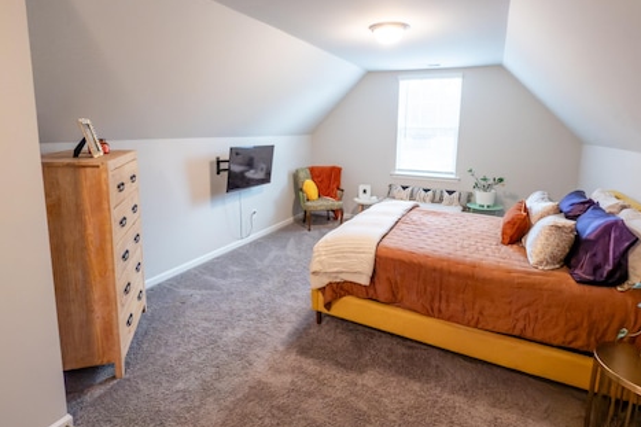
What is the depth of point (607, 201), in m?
2.642
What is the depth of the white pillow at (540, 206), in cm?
292.5
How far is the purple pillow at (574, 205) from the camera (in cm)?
274.8
